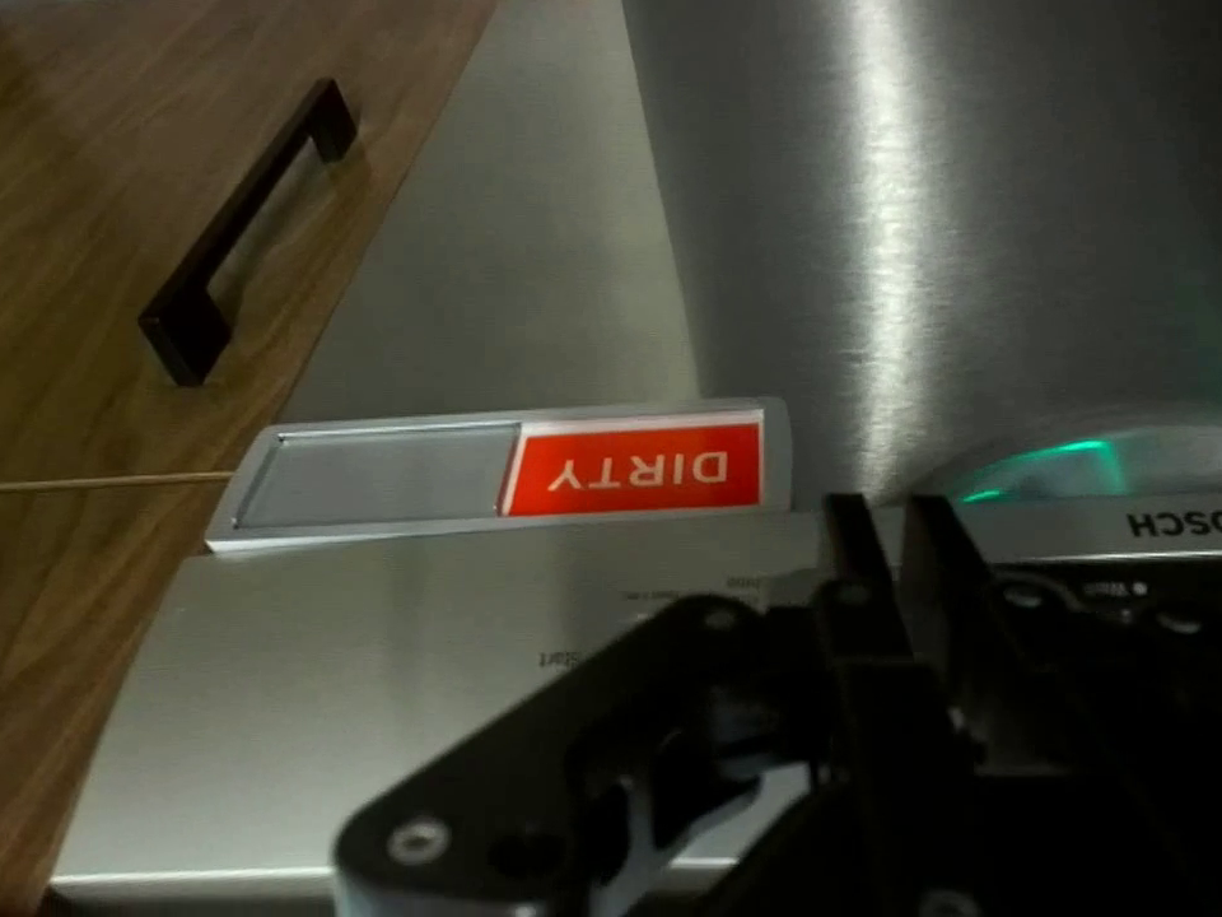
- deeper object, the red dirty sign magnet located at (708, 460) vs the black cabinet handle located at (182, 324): black cabinet handle
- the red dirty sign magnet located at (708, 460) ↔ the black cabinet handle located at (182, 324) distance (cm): 23.5
